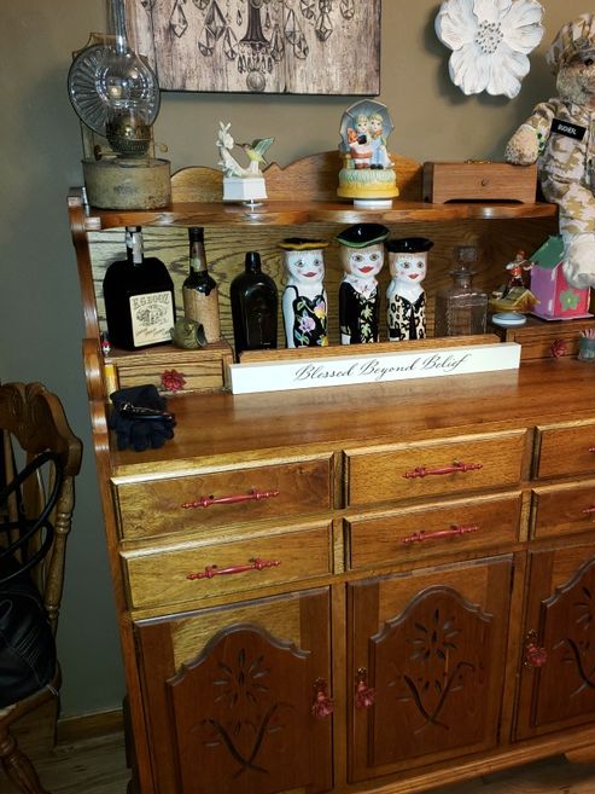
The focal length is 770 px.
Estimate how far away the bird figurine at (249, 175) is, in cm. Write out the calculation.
Endpoints: (229, 123), (229, 203)
Real span ≈ 16.2 cm
Span in pixels = 203 - 123 = 80 px
Distance from the camera = focal length * real span / span in pixels = 770 * 16.2 / 80 = 155.9 cm
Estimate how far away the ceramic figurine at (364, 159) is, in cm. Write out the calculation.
Endpoints: (371, 99), (366, 205)
Real span ≈ 22.0 cm
Span in pixels = sqrt((371 - 366)^2 + (205 - 99)^2) = 106 px
Distance from the camera = focal length * real span / span in pixels = 770 * 22.0 / 106 = 159.8 cm
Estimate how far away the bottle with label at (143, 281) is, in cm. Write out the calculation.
Endpoints: (129, 228), (143, 349)
Real span ≈ 24.7 cm
Span in pixels = sqrt((143 - 129)^2 + (349 - 228)^2) = 122 px
Distance from the camera = focal length * real span / span in pixels = 770 * 24.7 / 122 = 155.9 cm
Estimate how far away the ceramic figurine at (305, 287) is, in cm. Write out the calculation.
Endpoints: (302, 239), (304, 348)
Real span ≈ 23.8 cm
Span in pixels = sqrt((304 - 302)^2 + (348 - 239)^2) = 109 px
Distance from the camera = focal length * real span / span in pixels = 770 * 23.8 / 109 = 168.1 cm
